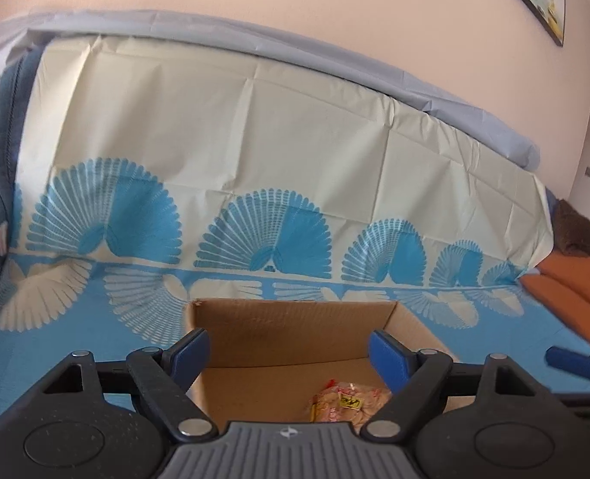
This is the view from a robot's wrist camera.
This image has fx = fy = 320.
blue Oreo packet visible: false
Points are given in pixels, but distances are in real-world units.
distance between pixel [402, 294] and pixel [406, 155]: 32cm
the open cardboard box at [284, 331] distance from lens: 36cm
